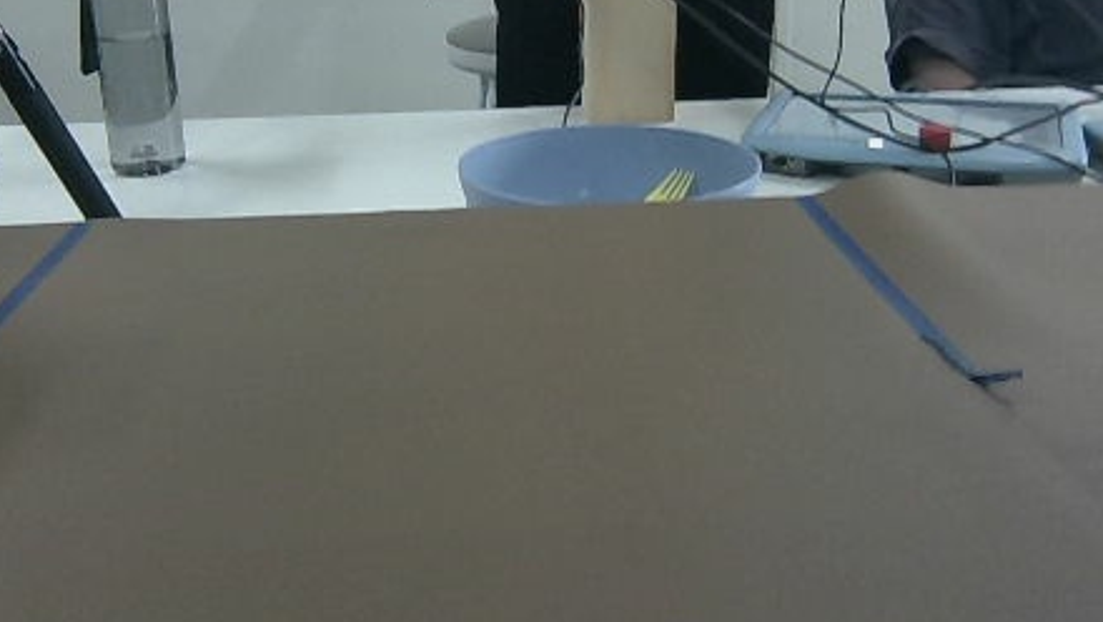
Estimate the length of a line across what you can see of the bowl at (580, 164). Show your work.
Actual span ≈ 19.6 cm
Edge pixels: (460, 165), (758, 165)
Span in pixels = 758 − 460 = 298 px
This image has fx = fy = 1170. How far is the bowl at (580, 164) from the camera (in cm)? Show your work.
Depth = focal length × actual span ÷ span in pixels = 1170 × 19.6 ÷ 298 = 77.0 cm
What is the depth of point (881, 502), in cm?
36.7
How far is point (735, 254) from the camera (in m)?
0.580
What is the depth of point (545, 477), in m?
0.385
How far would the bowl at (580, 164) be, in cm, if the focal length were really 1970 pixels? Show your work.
Depth = focal length × actual span ÷ span in pixels = 1970 × 19.6 ÷ 298 = 129.6 cm
